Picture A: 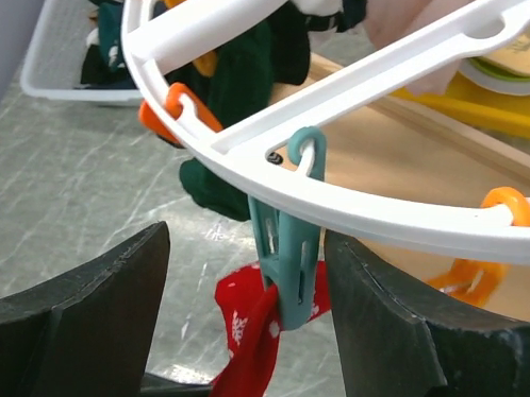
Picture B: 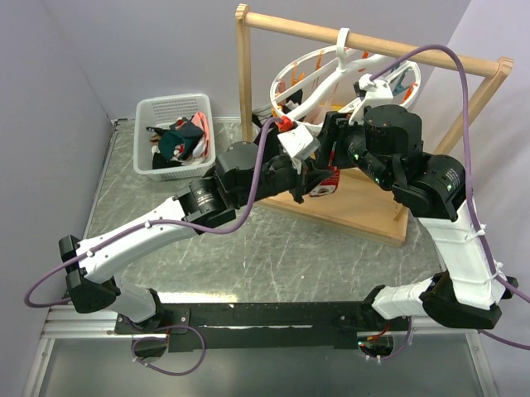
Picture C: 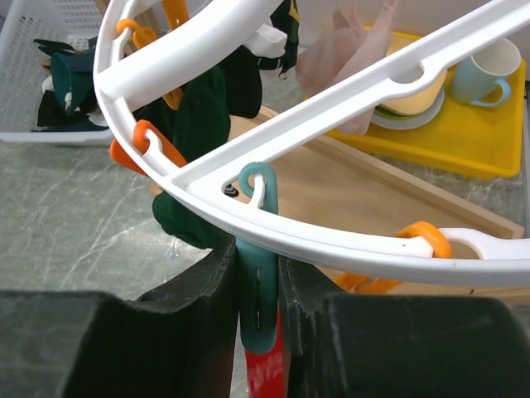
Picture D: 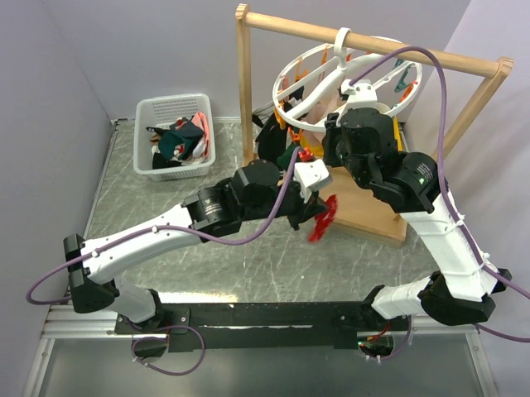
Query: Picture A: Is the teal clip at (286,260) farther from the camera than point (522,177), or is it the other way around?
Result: point (522,177)
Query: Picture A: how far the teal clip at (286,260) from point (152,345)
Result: 51.1cm
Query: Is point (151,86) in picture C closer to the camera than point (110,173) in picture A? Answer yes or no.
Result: yes
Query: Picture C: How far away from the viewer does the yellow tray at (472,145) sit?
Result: 60.7cm
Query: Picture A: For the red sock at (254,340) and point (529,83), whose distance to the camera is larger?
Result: point (529,83)
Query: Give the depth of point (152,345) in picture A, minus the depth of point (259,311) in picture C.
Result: 47.7cm
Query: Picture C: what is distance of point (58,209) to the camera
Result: 60.5cm
